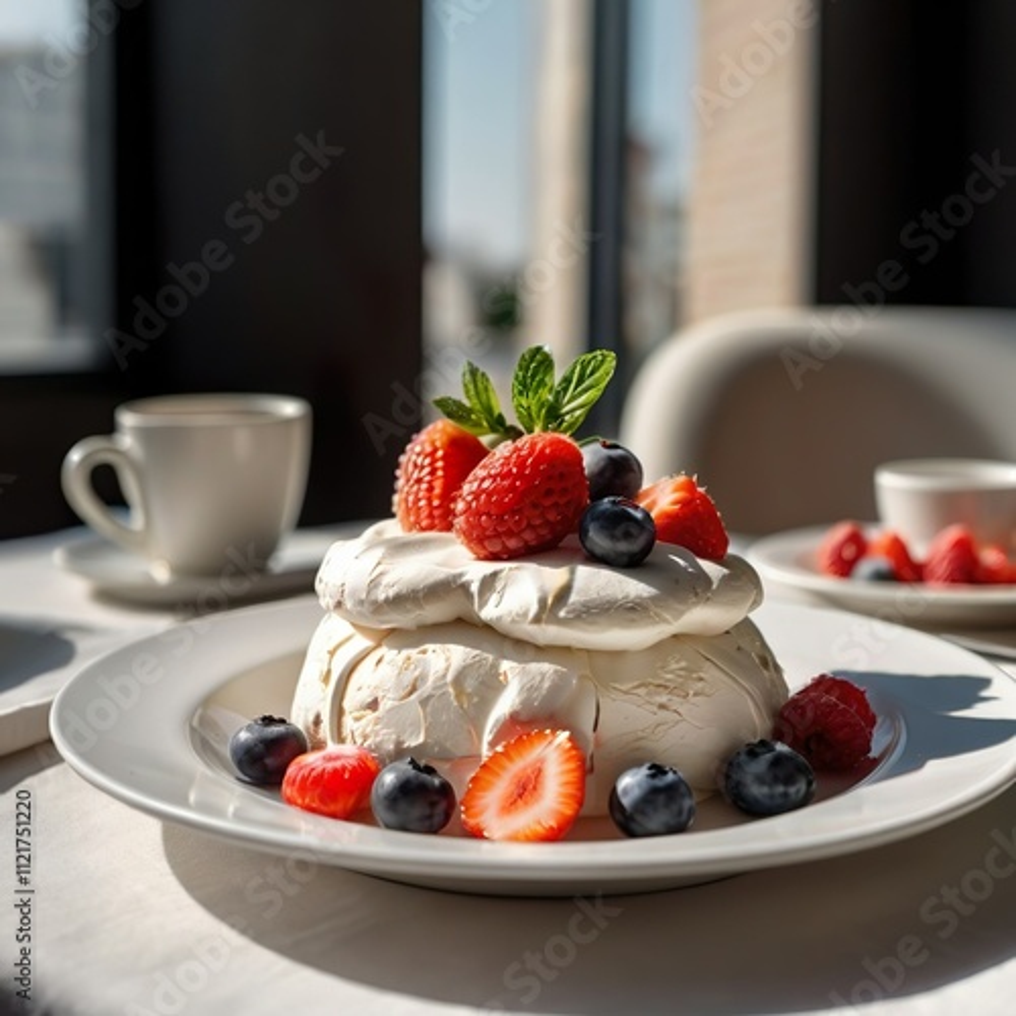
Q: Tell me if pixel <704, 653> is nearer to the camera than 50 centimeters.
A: Nope
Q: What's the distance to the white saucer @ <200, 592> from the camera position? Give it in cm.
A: 82.6
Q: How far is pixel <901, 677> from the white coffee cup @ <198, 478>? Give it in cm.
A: 33.0
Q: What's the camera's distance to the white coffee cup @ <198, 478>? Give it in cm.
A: 85.6
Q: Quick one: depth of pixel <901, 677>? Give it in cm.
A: 66.0
